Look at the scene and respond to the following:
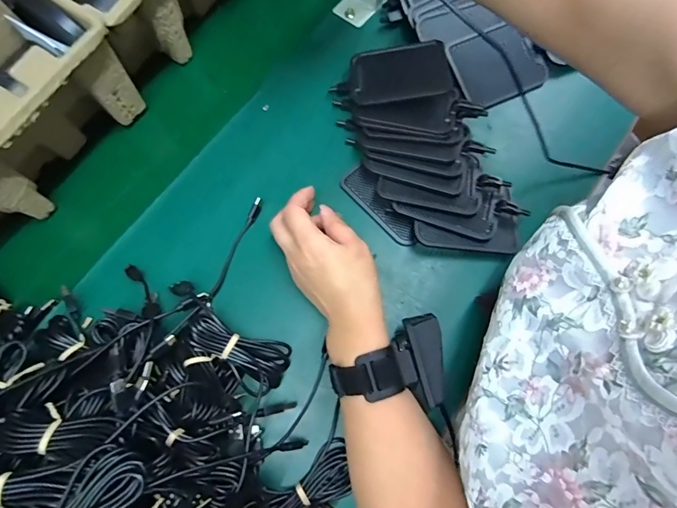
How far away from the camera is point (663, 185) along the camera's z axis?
214 mm

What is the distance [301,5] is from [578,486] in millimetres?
563

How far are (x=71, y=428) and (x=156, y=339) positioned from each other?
0.089 m

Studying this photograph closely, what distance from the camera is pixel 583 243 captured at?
0.231 meters

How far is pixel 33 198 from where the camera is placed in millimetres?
381

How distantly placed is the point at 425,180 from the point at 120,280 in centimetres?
31.0

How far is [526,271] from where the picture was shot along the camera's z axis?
0.267m

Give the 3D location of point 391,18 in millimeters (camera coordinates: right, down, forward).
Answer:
(61, -270, 465)

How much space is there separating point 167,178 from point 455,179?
0.352 metres

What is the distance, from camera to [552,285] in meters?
0.250

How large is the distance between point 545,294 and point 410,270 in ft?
0.501

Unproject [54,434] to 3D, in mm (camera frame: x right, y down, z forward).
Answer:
(-194, 123, 278)

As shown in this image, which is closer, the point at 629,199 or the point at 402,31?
the point at 629,199

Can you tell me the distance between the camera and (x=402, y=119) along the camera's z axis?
399 mm

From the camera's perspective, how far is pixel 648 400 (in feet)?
0.565

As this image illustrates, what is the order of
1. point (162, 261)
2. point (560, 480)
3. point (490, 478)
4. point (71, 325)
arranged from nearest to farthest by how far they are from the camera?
point (560, 480)
point (490, 478)
point (71, 325)
point (162, 261)

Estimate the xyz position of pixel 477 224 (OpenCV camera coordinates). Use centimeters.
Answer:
(13.0, -2.7, 38.0)

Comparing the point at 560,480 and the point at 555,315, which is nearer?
the point at 560,480

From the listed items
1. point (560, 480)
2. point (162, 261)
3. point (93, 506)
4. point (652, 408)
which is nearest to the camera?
point (652, 408)

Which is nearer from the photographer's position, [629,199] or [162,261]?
[629,199]

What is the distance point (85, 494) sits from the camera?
25.2 centimetres

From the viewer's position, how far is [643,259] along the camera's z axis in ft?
0.677

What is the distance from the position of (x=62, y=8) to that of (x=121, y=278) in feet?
0.771
